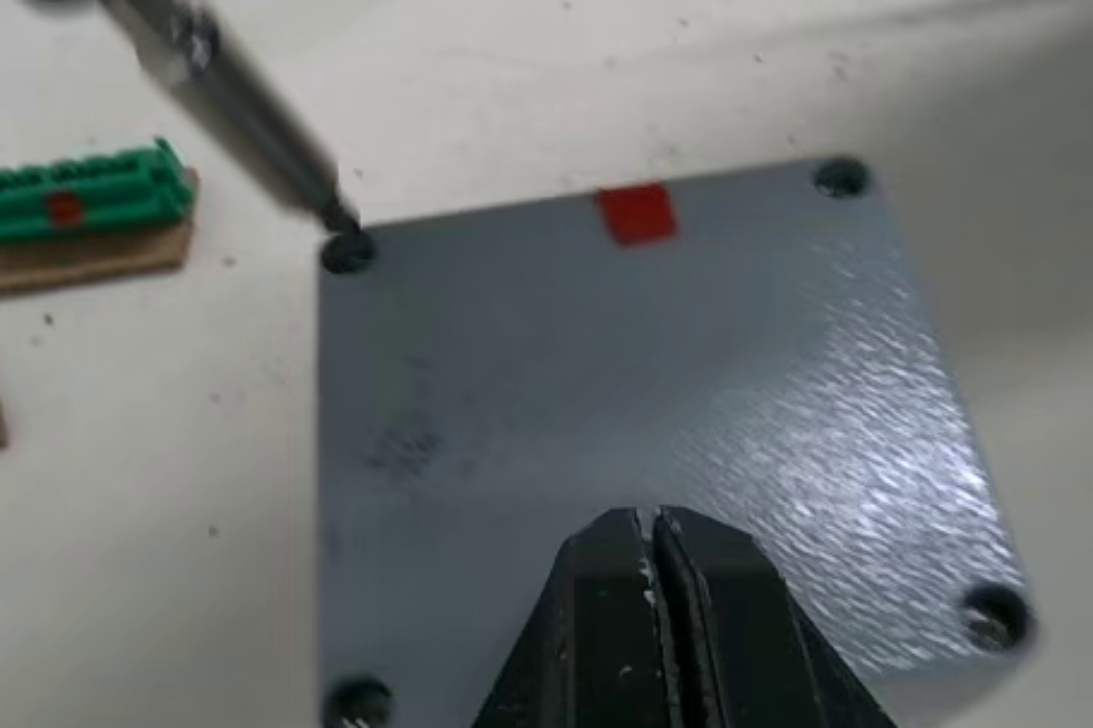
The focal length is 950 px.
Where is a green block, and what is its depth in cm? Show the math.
Position in the image: (135, 188)
Opposite edges: (63, 162), (75, 233)
Size in the image = √((75 - 63)² + (233 - 162)²) = 72 px
Real size ≈ 1.5 cm
Distance from the camera = focal length · real size / size in the image = 950 · 1.5 / 72 = 19.8 cm
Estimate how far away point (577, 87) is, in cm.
21.8
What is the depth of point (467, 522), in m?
0.105
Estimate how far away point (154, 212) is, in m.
0.198
